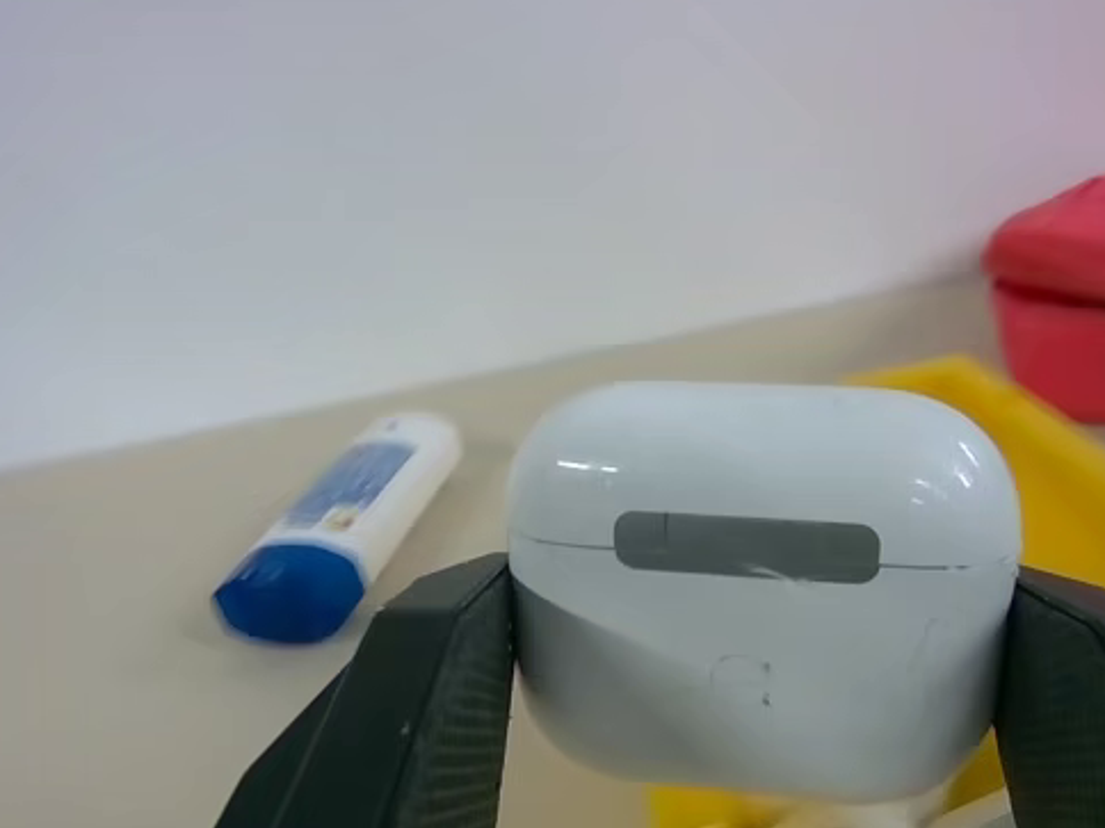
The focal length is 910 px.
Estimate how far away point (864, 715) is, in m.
0.089
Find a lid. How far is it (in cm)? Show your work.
Location: (724, 457)
Endpoints: (516, 456), (1013, 484)
Apparent span = sqrt((1013 - 516)**2 + (484 - 456)**2) = 498 px
True span ~ 4.8 cm
Distance from the camera = focal length * true span / apparent span = 910 * 4.8 / 498 = 8.8 cm
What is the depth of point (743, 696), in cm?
9.1
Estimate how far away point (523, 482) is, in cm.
8.9
